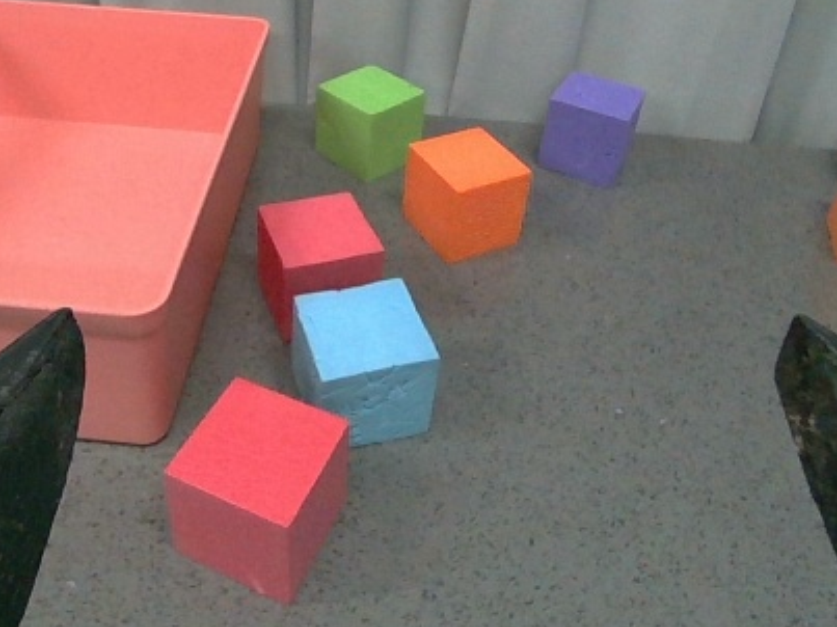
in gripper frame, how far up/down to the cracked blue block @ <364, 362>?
down: 20.5 cm
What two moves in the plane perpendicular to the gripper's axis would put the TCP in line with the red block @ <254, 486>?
left: 4.8 cm, down: 20.5 cm
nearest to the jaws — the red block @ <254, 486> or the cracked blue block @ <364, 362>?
the red block
